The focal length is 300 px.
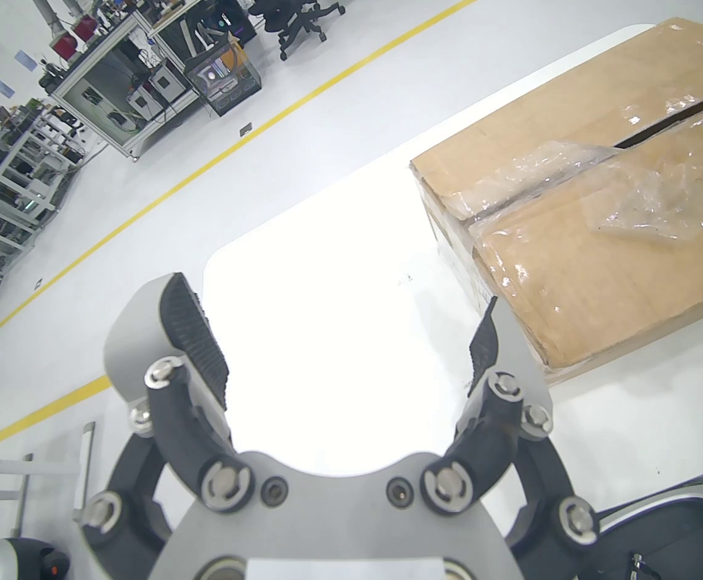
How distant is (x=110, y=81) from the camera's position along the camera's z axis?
2.574 m

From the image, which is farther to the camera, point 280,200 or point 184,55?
point 184,55

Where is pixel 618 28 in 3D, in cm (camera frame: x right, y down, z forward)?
(128.2, -124.6, 125.9)

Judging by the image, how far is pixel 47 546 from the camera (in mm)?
1149

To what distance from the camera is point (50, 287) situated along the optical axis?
98.26 inches

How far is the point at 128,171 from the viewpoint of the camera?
2890 millimetres

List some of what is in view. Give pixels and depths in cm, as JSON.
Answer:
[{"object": "box", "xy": [597, 221], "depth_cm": 21.3}]

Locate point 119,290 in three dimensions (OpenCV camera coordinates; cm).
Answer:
(-162.9, 0.4, 194.8)

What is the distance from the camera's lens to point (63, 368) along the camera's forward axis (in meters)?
1.834

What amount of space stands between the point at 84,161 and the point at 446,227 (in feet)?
18.616

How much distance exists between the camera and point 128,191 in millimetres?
2652

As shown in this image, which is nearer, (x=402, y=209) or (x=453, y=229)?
(x=453, y=229)

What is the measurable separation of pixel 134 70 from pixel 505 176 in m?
3.997

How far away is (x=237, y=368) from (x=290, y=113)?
6.842 ft

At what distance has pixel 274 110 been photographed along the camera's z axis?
2.153 m

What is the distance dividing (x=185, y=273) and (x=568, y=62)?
6.137 feet

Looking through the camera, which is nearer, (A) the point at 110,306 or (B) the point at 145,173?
(A) the point at 110,306

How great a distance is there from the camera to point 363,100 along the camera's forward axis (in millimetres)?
1758
